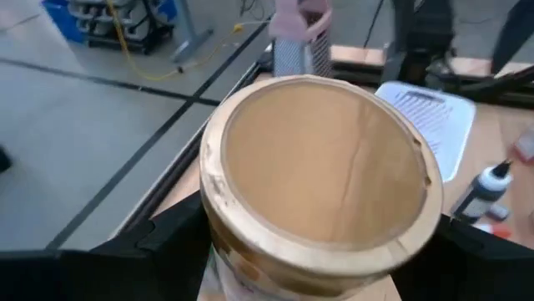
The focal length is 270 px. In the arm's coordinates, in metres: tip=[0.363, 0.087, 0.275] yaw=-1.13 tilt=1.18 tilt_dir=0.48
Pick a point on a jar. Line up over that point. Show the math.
Jar: at (321, 179)
Where the gripper would land: (294, 200)
Error right in the picture ~ 0.006 m
Error up in the picture ~ -0.022 m (as if seen from straight overhead; perspective puts the point's pixel above the landing spot)
Picture right, in the arm's axes = (cos(yaw), sin(yaw)) = (cos(-1.13), sin(-1.13)) = (0.427, -0.904)
Picture up, in the arm's axes = (-sin(yaw), cos(yaw)) = (0.904, 0.427)
Move = error right * picture right + error up * picture up = 0.006 * (0.427, -0.904) + (-0.022) * (0.904, 0.427) = (-0.017, -0.015) m
Target = tip + move = (0.363, 0.087) + (-0.017, -0.015) = (0.346, 0.072) m
Distance to move = sqrt((-0.017)**2 + (-0.015)**2) = 0.023 m
Lined up already (within 0.02 m)? 0.023 >= 0.02, so no
